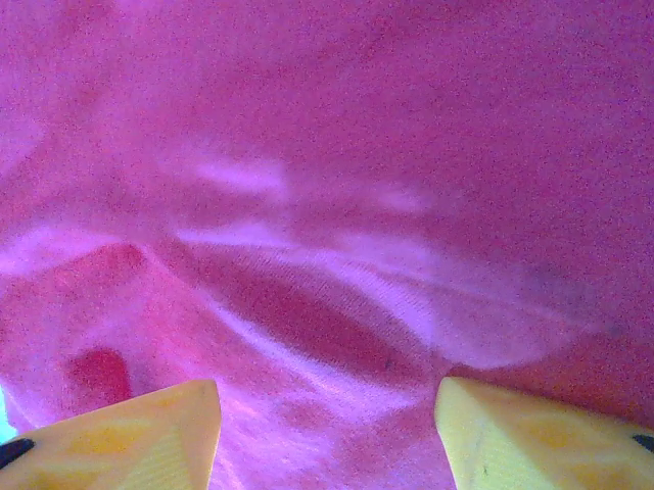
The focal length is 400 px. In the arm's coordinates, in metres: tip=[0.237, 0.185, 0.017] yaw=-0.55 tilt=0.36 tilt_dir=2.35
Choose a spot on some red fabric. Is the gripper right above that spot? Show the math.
Red fabric: pixel (319, 206)
Where the gripper would land: (335, 392)
Error right in the picture ≈ -0.004 m
Error up in the picture ≈ 0.045 m
Picture right, in the arm's axes = (cos(yaw), sin(yaw)) = (cos(-0.55), sin(-0.55)) = (0.853, -0.523)
Picture up, in the arm's axes = (-sin(yaw), cos(yaw)) = (0.523, 0.853)
Move = error right × picture right + error up × picture up = -0.004 × (0.853, -0.523) + 0.045 × (0.523, 0.853) = (0.020, 0.040) m
Target = tip + move = (0.237, 0.185) + (0.020, 0.040) = (0.257, 0.225) m
Length of the move = √(0.020² + 0.040²) = 0.045 m
Lined up (within 0.02 m)? 0.045 ≥ 0.02, so no
